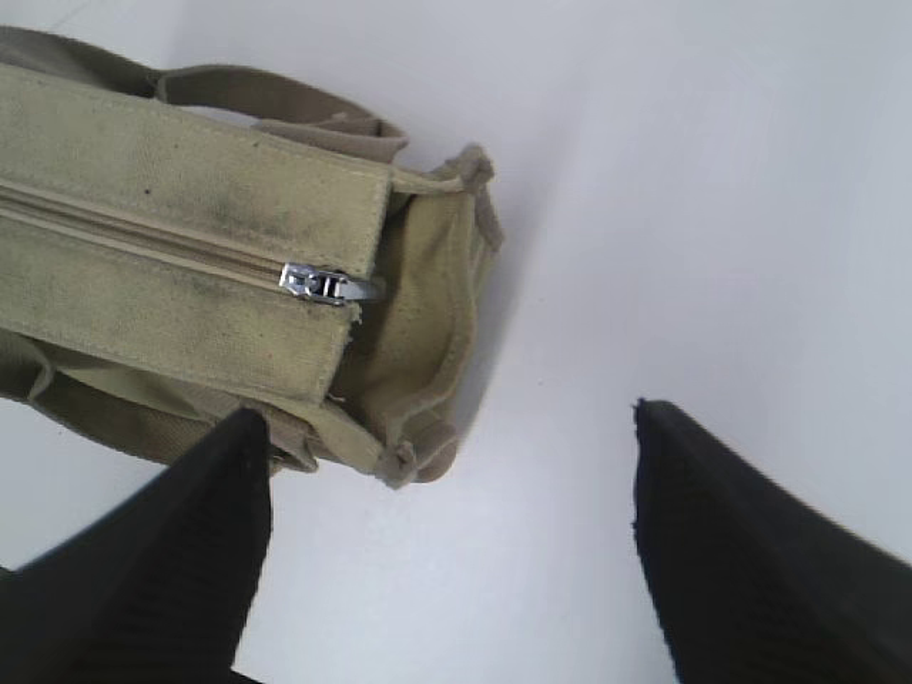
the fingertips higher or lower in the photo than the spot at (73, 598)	Higher
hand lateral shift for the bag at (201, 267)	Left: 8.5 cm
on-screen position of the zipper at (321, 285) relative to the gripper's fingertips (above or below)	Above
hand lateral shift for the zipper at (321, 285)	Left: 4.3 cm
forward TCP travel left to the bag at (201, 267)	13.2 cm
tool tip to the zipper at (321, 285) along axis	12.4 cm
